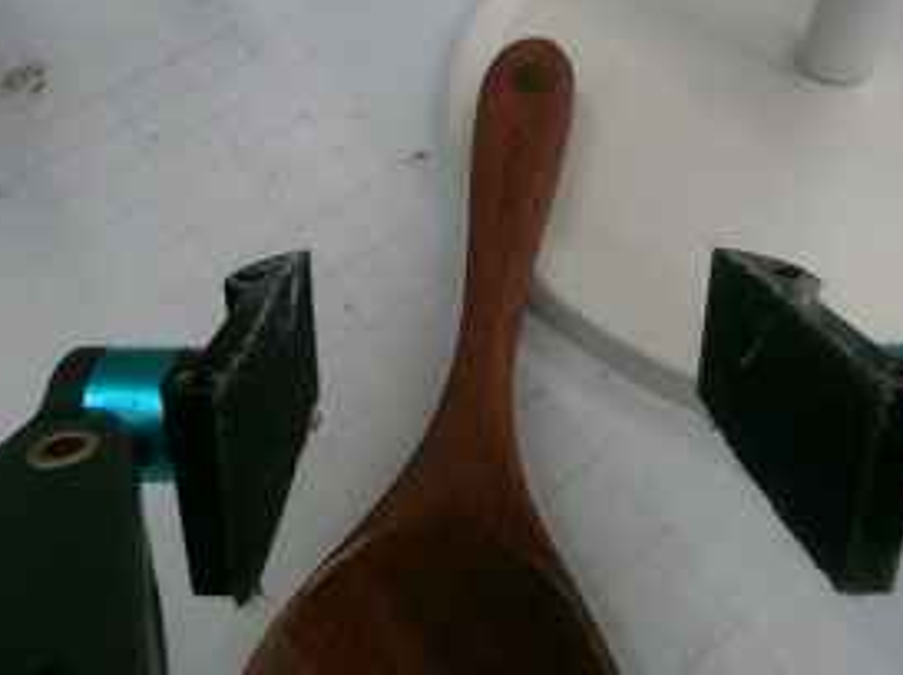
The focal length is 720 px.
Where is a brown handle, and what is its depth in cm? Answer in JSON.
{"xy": [527, 87], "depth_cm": 17.5}
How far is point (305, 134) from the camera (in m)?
0.219
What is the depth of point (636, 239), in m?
0.167
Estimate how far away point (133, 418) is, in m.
0.074
